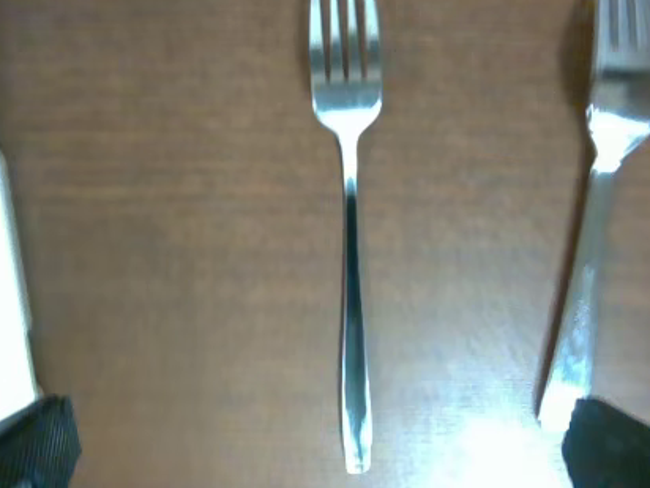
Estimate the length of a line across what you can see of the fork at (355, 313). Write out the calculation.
Real size ≈ 18.7 cm
Edges: (344, 40), (362, 472)
Size in pixels = sqrt((362 - 344)^2 + (472 - 40)^2) = 432 px
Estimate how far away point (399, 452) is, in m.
0.231
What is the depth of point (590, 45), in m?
0.194
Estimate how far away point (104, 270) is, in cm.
21.7
